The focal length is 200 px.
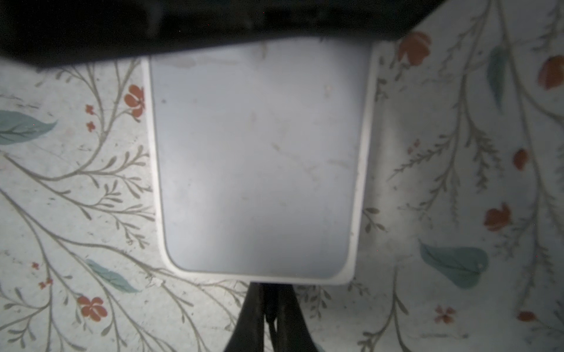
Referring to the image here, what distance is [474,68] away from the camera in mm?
75

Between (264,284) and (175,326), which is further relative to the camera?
(175,326)

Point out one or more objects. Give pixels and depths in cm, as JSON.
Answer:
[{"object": "thin dark plug", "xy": [270, 316], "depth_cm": 6.9}]

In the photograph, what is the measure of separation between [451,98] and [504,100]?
2.0 cm

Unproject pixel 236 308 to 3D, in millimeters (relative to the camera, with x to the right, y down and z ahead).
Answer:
(-18, 65, 100)

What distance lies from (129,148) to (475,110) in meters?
0.144

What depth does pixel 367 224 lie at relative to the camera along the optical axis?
8.9 cm

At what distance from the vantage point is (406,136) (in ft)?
0.267

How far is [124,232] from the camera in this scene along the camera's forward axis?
0.310 feet

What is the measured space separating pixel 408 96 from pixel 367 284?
0.081 m

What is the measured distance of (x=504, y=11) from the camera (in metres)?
0.072

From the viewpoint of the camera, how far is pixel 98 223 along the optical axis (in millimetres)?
94

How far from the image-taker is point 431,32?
0.074 m

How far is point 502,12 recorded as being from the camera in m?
0.072

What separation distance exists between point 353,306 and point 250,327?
0.202ft

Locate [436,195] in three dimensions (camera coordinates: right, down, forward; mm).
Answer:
(71, 10, 85)
